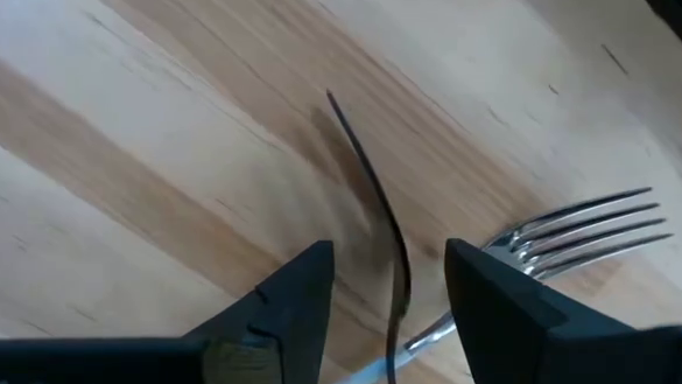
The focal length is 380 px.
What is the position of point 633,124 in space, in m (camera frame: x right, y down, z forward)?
(0.089, -0.021, 0.111)

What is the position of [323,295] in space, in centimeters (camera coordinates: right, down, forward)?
(-0.4, 2.5, 9.0)

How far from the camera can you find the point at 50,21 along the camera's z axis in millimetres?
90

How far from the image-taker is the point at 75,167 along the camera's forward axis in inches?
3.81

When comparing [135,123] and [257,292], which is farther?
[135,123]

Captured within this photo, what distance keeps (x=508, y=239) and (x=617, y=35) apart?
6.7 centimetres

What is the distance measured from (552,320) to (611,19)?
0.093 m

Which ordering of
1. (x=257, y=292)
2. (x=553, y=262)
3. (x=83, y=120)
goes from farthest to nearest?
(x=553, y=262) > (x=83, y=120) > (x=257, y=292)

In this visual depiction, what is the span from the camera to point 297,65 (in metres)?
0.098

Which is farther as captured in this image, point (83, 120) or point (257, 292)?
point (83, 120)

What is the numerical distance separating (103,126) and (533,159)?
0.386ft

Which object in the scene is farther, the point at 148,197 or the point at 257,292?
the point at 148,197

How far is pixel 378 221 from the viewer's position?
10.8 centimetres

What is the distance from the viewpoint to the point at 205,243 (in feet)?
0.341

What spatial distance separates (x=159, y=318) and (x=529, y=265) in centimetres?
11.1

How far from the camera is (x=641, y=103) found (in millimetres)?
110

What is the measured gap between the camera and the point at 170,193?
10.0 centimetres

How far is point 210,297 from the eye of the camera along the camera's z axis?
107 mm

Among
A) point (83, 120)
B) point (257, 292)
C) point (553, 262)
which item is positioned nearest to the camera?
point (257, 292)

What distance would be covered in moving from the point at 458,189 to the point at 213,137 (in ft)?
0.228

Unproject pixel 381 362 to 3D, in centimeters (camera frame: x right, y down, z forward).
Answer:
(1.3, 5.3, 11.7)

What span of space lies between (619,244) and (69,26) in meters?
0.166

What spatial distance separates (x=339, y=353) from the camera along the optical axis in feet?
0.376
